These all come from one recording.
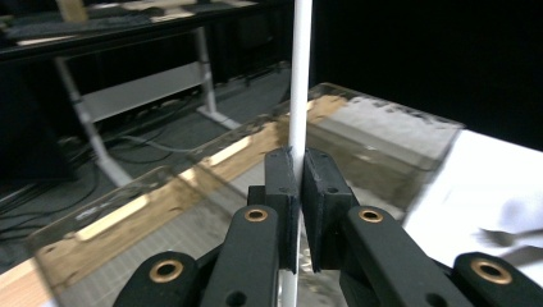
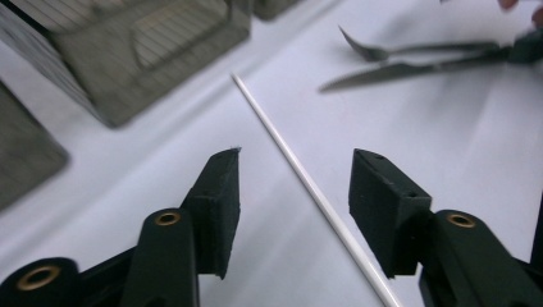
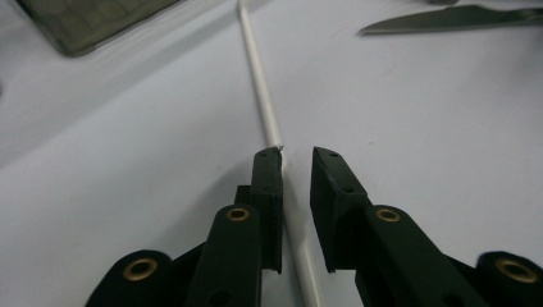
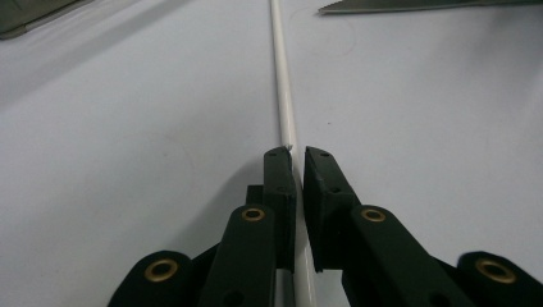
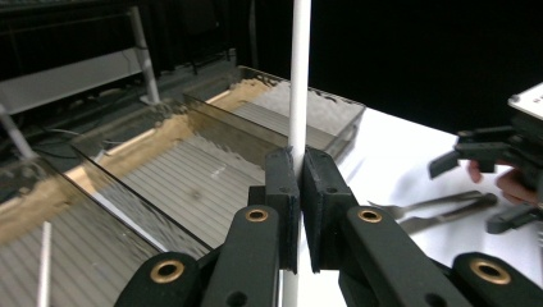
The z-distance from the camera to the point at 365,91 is 34.0 in.
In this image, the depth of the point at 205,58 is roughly 101.4 in.
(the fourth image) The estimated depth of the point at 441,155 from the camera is 5.2 in.
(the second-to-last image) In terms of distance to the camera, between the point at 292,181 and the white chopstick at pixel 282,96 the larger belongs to the white chopstick at pixel 282,96.
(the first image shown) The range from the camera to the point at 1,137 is 44.2 in.
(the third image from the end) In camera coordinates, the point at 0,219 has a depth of 4.2 in.
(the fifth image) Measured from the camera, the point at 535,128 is 11.0 in away.
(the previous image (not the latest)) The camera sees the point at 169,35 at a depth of 5.6 in.
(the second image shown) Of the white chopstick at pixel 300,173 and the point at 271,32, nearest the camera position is the white chopstick at pixel 300,173.
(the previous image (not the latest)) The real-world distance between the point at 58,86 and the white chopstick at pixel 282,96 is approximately 3.9 in.
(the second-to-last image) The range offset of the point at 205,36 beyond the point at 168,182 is 1.4 in.
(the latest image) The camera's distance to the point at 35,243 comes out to 12.2 in.
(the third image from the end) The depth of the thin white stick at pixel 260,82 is 5.7 in.
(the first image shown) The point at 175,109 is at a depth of 81.1 in.
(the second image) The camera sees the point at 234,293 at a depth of 5.9 in.
